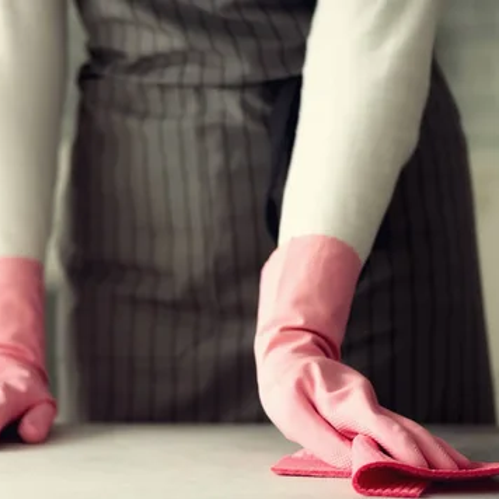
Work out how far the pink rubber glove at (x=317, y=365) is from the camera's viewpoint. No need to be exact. approx. 1.94 metres
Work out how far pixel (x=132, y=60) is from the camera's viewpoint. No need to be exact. approx. 2.43 metres
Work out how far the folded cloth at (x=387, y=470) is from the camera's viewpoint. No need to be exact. approx. 1.78 metres
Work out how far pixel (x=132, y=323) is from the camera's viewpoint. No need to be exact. approx. 2.46 metres
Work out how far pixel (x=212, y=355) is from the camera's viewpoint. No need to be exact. approx. 2.43 metres
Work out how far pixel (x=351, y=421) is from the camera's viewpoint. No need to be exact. approx. 1.86 metres
